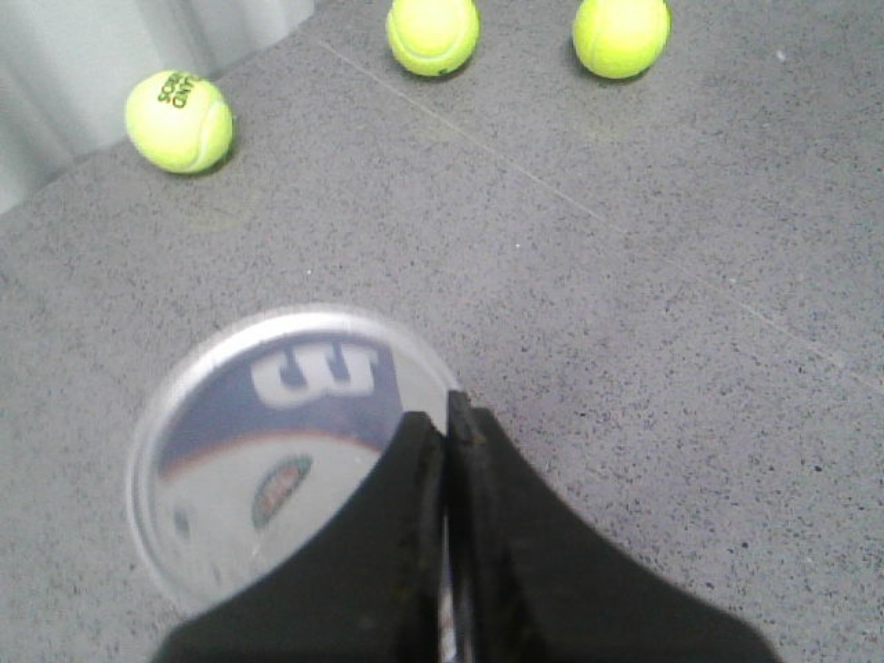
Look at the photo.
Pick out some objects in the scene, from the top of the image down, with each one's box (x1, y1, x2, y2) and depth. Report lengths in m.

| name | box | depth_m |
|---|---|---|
| yellow tennis ball | [573, 0, 670, 79] | 0.475 |
| yellow tennis ball | [387, 0, 481, 76] | 0.491 |
| yellow tennis ball | [126, 70, 233, 174] | 0.444 |

